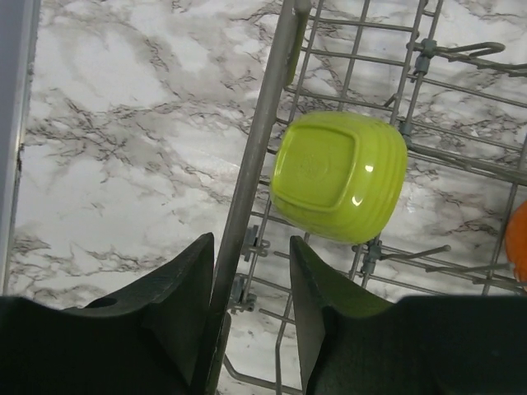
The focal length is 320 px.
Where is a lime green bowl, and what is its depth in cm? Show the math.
Pixel: (338, 178)
Endpoints: (276, 159), (400, 190)
Size in the image = √((400 − 276)² + (190 − 159)²) = 128 px
Real size ≈ 8.9 cm
Depth = focal length × real size ÷ size in the image = 320 × 8.9 ÷ 128 = 22.2 cm
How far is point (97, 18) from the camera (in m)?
0.33
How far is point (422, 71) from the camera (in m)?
0.29
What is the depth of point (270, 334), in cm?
33.1
